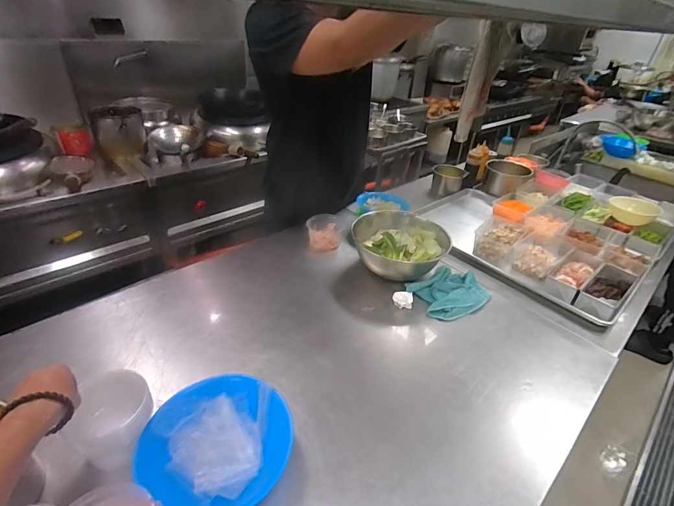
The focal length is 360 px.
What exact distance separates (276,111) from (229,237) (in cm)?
124.8

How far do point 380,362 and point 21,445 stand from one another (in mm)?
578

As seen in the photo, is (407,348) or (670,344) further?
(670,344)

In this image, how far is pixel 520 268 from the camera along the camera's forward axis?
1063 mm

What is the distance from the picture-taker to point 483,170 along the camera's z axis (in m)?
1.518

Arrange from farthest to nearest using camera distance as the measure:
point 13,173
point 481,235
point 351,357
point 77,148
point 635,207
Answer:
point 77,148 > point 13,173 > point 635,207 > point 481,235 > point 351,357

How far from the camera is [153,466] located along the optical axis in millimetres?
526

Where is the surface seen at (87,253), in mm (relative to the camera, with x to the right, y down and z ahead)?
(-1144, 2, 1659)

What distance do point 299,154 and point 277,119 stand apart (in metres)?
0.117

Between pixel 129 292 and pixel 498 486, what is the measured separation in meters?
0.869

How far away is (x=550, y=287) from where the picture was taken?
95.0cm

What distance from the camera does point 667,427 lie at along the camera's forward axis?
5.560 feet

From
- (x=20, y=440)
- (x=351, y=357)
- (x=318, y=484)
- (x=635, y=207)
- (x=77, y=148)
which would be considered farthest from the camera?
(x=77, y=148)

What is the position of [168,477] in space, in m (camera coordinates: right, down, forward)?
(-0.242, 0.322, 0.521)

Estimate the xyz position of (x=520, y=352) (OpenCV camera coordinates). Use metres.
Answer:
(0.402, 0.219, 0.795)

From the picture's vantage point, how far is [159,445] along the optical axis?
54.7 cm

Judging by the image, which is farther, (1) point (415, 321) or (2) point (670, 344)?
(2) point (670, 344)

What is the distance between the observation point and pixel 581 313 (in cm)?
90.4

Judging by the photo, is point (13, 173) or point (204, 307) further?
point (13, 173)

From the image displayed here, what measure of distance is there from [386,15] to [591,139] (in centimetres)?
188.4

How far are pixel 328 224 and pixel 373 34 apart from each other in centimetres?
53.6

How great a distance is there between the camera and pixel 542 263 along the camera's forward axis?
1033mm

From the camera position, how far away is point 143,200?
1662 mm
